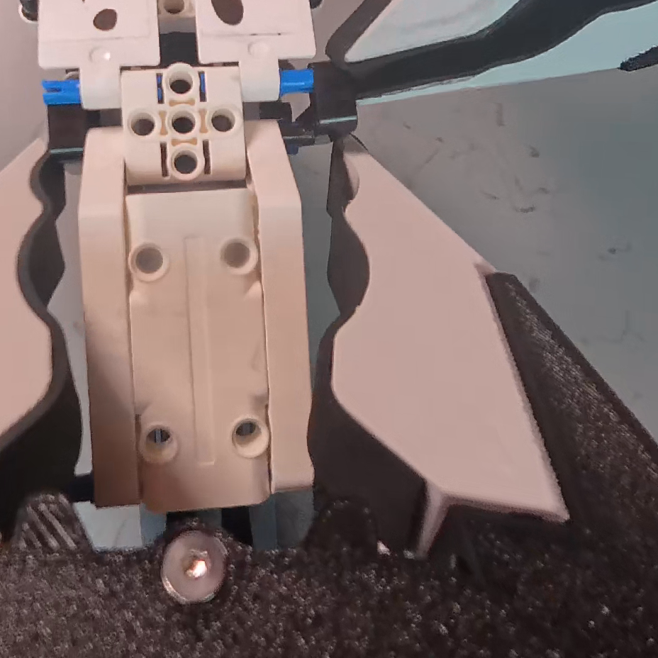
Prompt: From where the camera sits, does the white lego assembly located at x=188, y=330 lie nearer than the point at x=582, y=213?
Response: yes

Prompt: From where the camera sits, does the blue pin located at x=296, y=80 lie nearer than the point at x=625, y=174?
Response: yes

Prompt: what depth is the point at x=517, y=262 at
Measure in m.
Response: Roughly 0.208 metres from the viewpoint.

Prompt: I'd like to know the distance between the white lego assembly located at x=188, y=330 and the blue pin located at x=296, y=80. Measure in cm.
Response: Straight line: 5.4 centimetres.

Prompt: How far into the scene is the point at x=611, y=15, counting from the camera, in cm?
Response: 11.9 centimetres or so.

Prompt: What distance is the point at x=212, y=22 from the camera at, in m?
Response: I'd say 0.103 metres.

